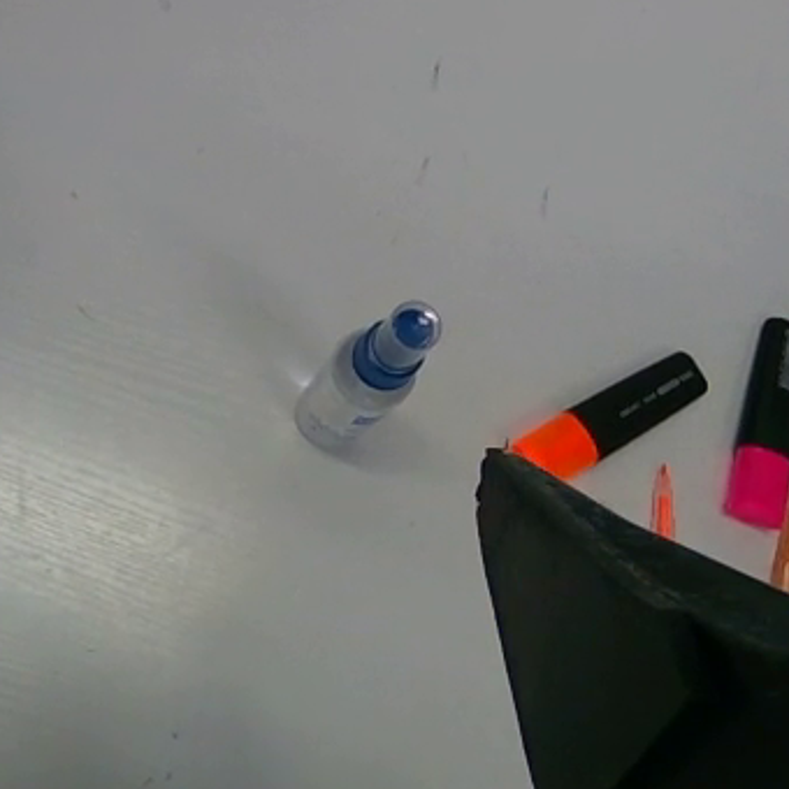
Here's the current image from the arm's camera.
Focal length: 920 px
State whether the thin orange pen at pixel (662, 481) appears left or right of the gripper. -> right
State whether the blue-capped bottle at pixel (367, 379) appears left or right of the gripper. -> right
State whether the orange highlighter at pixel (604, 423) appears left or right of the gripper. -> right
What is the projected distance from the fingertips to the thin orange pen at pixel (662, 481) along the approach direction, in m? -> roughly 0.145 m
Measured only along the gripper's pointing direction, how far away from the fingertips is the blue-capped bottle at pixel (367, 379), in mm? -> roughly 115 mm
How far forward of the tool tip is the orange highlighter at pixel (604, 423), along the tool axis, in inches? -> roughly 6.3 in
